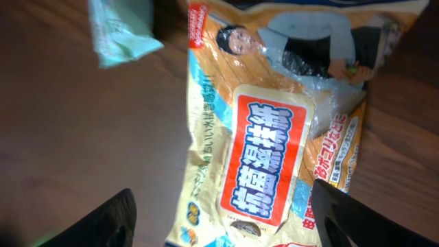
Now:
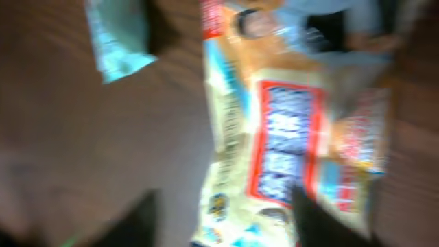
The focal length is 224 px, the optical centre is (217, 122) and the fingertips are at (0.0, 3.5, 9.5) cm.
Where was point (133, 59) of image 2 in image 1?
[135, 42]
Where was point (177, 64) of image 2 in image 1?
[184, 53]
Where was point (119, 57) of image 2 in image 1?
[120, 39]
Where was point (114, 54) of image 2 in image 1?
[116, 35]
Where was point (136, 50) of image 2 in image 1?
[140, 33]
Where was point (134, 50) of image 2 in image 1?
[138, 32]
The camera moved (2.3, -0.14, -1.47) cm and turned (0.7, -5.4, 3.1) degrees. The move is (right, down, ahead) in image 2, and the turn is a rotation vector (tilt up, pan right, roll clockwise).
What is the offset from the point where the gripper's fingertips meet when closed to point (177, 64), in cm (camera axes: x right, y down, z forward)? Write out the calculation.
Match in image 1: (184, 53)
Lens distortion: small
Without the rotation = (184, 53) rotated by (-0.7, 5.4, -3.1) degrees = (202, 58)
Disparity in x = 202 − 177 = 25 px
Pixels from centre = 202 − 217 = -15 px
Depth = (focal length × move right − pixels from centre × move ahead) ÷ disparity = (224 × 2.3 − (-15) × (-1.47)) ÷ 25 = (515.2 − 22.05) ÷ 25 = 493.15 ÷ 25 = 19.7 cm
Right of the camera = (x − centre x) × depth ÷ focal length = (177 − 217) × 19.7 ÷ 224 = -3.5 cm
Down from the camera = (y − centre y) × depth ÷ focal length = (64 − 122) × 19.7 ÷ 224 = -5.1 cm
From the fingertips = (right, down, depth) − fingertips = (-3.5, -5.1, 19.7) − (0.0, 3.5, 9.5) = (-3.5, -8.6, 10.2) cm
Between the fingers? no
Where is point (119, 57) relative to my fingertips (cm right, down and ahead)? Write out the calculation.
Match in image 1: (120, 39)
Lens distortion: small
Without the rotation = (120, 39) rotated by (-0.7, 5.4, -3.1) degrees = (140, 50)
Disparity in x = 140 − 119 = 21 px
Pixels from centre = 140 − 217 = -77 px
Depth = (focal length × move right − pixels from centre × move ahead) ÷ disparity = (224 × 2.3 − (-77) × (-1.47)) ÷ 21 = (515.2 − 113.19) ÷ 21 = 402.01 ÷ 21 = 19.1 cm
Right of the camera = (x − centre x) × depth ÷ focal length = (119 − 217) × 19.1 ÷ 224 = -8.4 cm
Down from the camera = (y − centre y) × depth ÷ focal length = (57 − 122) × 19.1 ÷ 224 = -5.5 cm
From the fingertips = (right, down, depth) − fingertips = (-8.4, -5.5, 19.1) − (0.0, 3.5, 9.5) = (-8.4, -9.0, 9.6) cm
Between the fingers? no
